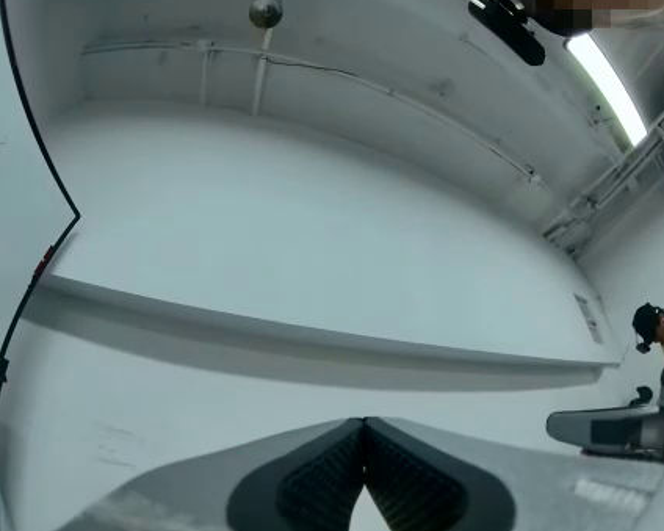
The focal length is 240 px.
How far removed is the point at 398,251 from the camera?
107.0 centimetres

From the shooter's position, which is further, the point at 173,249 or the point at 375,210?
the point at 375,210

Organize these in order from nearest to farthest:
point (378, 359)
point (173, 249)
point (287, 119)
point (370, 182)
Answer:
point (173, 249) < point (378, 359) < point (370, 182) < point (287, 119)

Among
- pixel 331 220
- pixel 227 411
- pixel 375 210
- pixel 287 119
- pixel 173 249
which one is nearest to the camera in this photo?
pixel 227 411

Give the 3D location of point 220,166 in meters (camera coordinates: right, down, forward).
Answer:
(-0.549, -0.490, 1.092)

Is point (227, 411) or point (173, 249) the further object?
point (173, 249)

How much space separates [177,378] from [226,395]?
0.558ft

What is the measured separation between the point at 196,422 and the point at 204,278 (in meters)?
0.45

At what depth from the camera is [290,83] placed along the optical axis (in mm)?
1436

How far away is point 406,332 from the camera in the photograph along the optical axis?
808mm

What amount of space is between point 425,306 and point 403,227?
464 mm

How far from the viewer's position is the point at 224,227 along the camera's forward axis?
34.27 inches

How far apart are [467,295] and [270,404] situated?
99.0 cm

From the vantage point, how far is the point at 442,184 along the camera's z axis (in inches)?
69.59

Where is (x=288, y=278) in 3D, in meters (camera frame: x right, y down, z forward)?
(-0.149, 0.042, 0.813)

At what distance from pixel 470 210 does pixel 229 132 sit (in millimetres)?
1757

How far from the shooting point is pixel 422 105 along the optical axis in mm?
1397

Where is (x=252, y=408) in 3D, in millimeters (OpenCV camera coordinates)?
(-260, 445, 656)

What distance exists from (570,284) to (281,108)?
3.00 m

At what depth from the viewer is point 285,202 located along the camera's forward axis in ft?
3.46

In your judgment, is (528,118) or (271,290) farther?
(528,118)

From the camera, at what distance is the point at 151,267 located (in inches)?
27.11

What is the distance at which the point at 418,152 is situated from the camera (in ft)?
5.66
